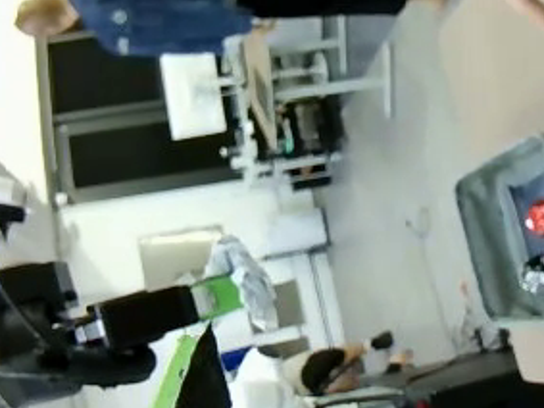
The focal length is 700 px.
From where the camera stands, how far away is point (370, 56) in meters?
4.42

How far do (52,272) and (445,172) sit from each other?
3217 millimetres

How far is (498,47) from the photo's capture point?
953 mm

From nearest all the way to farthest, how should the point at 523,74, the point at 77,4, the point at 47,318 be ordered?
1. the point at 47,318
2. the point at 523,74
3. the point at 77,4

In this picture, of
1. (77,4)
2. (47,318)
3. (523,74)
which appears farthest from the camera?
(77,4)

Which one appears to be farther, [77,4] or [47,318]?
[77,4]

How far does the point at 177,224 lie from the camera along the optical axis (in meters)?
6.47

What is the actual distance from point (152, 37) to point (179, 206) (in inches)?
157.75

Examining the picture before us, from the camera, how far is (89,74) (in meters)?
6.39

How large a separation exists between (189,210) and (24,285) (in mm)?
6095

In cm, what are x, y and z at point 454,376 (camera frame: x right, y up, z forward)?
(53.6, -52.3, 203.6)

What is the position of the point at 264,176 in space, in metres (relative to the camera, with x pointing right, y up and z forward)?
(-0.075, 0.253, 6.496)

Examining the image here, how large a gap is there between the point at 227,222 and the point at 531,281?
5718 mm

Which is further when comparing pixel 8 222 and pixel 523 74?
pixel 523 74

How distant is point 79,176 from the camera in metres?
6.39

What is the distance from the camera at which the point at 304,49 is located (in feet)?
16.77

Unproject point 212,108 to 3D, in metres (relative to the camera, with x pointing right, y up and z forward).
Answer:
(-0.531, 0.823, 6.149)

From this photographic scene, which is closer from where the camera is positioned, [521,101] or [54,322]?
[54,322]

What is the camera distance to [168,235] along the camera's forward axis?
6.45m

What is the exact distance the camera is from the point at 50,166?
20.647 feet

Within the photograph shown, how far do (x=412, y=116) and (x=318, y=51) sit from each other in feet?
4.99

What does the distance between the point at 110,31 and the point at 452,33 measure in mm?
1736

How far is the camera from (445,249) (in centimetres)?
370.9
